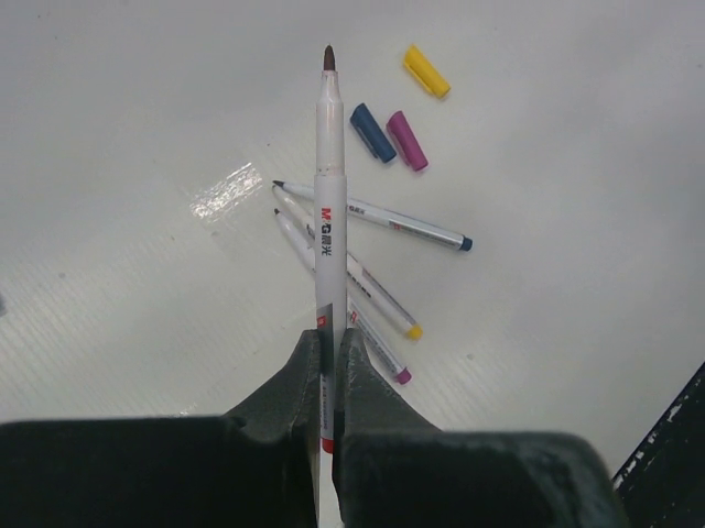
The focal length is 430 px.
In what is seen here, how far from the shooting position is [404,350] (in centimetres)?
26.9

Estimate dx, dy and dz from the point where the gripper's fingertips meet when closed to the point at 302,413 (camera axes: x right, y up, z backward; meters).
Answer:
(-0.003, -0.003, 0.065)

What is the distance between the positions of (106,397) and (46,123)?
0.533 ft

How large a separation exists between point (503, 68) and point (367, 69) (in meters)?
0.111

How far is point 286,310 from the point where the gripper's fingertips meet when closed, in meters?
0.114

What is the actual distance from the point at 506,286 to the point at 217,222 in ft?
0.636

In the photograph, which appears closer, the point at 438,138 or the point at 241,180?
the point at 241,180

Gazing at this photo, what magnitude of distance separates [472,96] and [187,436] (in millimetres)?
333

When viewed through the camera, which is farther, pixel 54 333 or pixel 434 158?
pixel 434 158

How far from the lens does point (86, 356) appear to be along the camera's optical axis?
0.750ft

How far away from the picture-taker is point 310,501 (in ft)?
0.260

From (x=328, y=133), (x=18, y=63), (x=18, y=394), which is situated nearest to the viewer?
(x=328, y=133)

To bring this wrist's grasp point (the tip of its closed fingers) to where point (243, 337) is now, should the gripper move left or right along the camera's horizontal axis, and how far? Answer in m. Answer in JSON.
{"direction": "left", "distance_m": 0.058}

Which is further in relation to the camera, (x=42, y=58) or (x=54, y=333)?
(x=42, y=58)

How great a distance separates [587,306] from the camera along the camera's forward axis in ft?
1.000

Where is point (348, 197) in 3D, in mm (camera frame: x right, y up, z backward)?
(-6, 46, -279)

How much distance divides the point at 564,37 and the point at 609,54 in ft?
0.144

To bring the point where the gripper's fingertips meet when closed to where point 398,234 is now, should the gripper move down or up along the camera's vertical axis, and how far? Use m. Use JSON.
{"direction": "up", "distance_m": 0.046}

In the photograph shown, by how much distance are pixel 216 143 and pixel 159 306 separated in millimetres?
106

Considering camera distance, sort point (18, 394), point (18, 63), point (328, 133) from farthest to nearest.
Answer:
point (18, 63), point (18, 394), point (328, 133)

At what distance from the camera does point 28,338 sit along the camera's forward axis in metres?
0.224

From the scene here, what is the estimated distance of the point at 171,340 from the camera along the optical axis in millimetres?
240

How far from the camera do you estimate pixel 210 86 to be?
27.5cm

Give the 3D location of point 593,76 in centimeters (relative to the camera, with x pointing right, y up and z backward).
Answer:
(19.4, 15.8, -35.0)

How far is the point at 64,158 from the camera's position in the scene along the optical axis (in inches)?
9.69

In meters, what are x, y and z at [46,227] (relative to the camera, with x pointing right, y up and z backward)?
(-0.174, 0.023, -0.237)

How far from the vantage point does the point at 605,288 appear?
311mm
